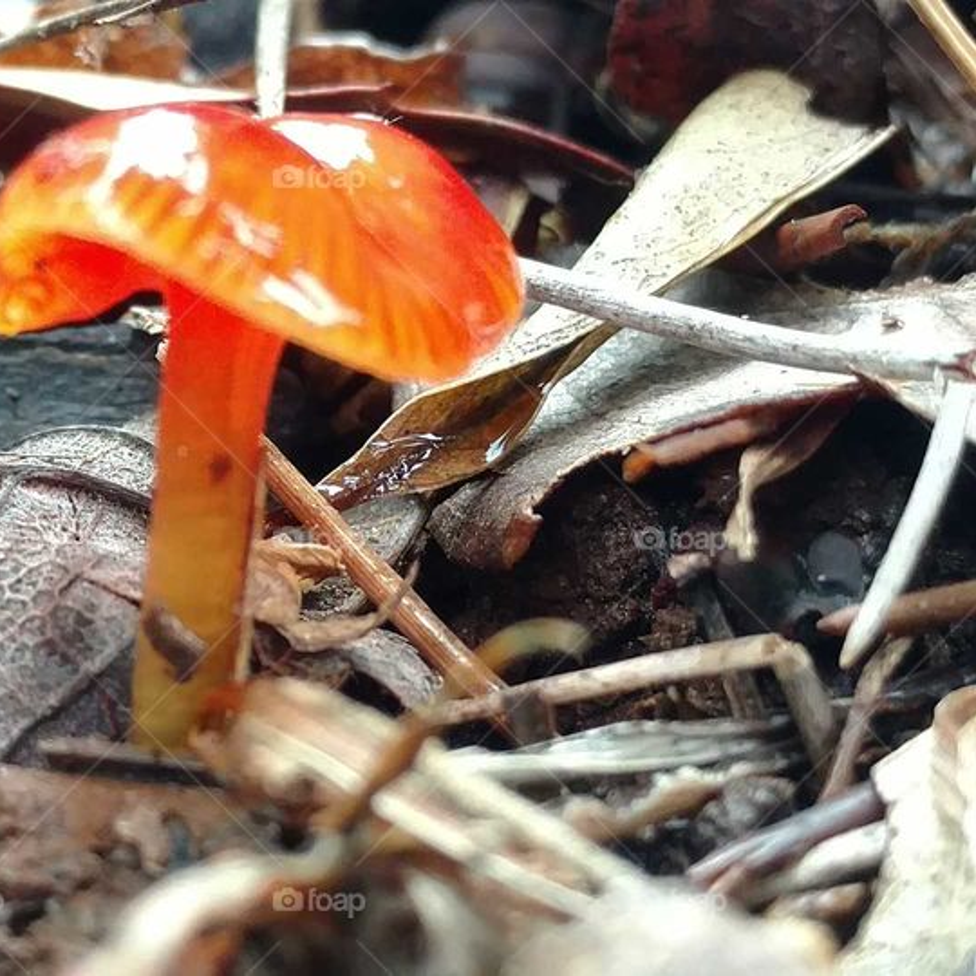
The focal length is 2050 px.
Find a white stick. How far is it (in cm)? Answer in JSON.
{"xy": [747, 331], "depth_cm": 10.9}
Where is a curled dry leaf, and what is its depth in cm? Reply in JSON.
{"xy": [631, 252], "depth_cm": 13.1}
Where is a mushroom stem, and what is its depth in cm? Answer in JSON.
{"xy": [201, 514], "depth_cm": 10.3}
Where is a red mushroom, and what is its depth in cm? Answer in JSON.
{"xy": [235, 308], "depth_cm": 9.3}
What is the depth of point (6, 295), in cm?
11.2
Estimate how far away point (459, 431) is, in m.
0.124
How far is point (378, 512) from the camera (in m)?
0.124
